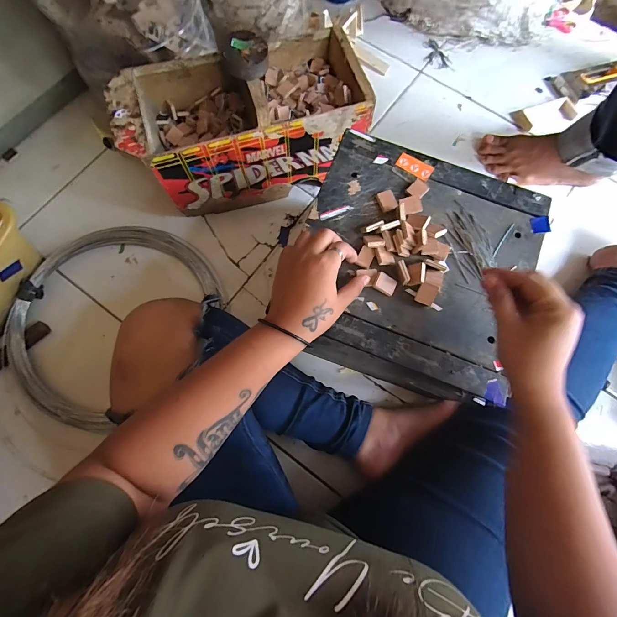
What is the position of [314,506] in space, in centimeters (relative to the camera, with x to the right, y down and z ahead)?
(1.0, 31.2, 51.3)

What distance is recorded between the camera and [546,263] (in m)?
0.619

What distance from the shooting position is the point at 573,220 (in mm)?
640

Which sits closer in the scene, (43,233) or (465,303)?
(465,303)

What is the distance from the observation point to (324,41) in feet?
1.754

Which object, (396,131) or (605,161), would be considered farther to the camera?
(396,131)

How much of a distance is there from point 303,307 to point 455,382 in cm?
19.0

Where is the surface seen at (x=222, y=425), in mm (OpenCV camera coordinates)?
(-79, 107, 296)

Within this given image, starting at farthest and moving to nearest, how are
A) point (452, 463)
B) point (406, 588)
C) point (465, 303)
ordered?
point (452, 463) > point (465, 303) > point (406, 588)

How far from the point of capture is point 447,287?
0.382 meters

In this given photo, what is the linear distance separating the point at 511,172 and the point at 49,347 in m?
0.918

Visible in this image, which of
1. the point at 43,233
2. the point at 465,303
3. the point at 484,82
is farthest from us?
the point at 484,82

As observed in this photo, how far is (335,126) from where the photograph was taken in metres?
0.500

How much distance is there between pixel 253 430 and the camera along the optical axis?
0.431 metres

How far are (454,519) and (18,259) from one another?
73.3 cm

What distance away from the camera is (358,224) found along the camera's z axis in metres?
0.400

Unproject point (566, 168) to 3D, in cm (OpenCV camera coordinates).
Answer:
(49.1, -26.6, 61.9)

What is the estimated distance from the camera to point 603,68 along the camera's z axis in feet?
2.312

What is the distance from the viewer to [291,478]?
526mm

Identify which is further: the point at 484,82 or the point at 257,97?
the point at 484,82

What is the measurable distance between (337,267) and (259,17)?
1.903ft

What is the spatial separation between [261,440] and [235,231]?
14.91 inches

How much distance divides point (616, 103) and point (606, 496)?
61.5cm
